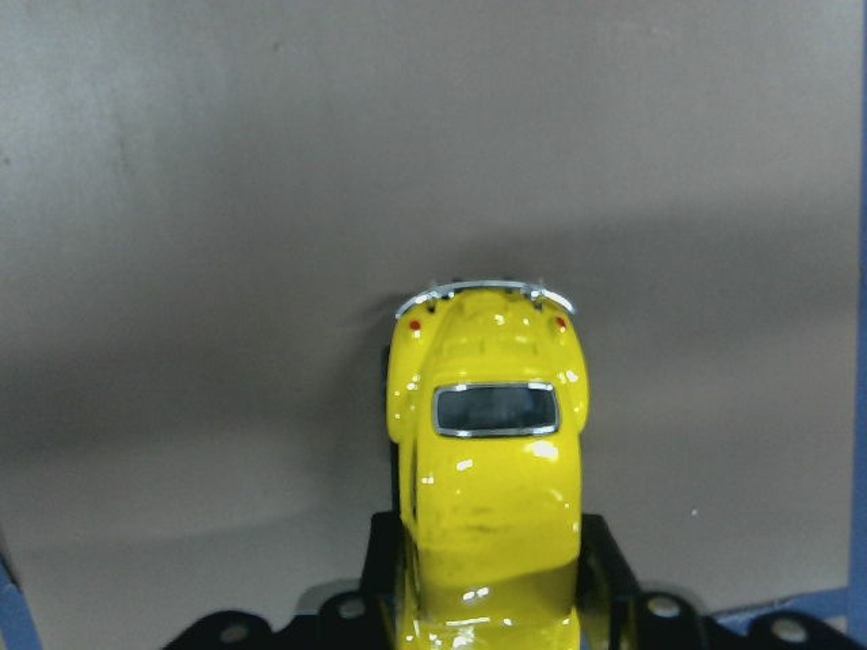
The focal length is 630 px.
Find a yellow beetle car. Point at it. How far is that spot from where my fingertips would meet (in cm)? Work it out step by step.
Where the fingertips would meet: pixel (485, 552), depth ≈ 16.0 cm
Yellow beetle car: pixel (485, 389), depth ≈ 13.1 cm
Ahead = object depth − fingertip depth = 13.1 − 16.0 = -2.9 cm
Right of the fingertips ≈ -0.2 cm
Down from the fingertips ≈ -4.5 cm
Total distance = √(ahead² + right² + down²) = √((-2.9)² + (-0.2)² + (-4.5)²) = 5.4 cm
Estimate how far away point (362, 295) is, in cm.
15.7
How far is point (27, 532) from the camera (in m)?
0.17
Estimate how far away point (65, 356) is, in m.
0.16
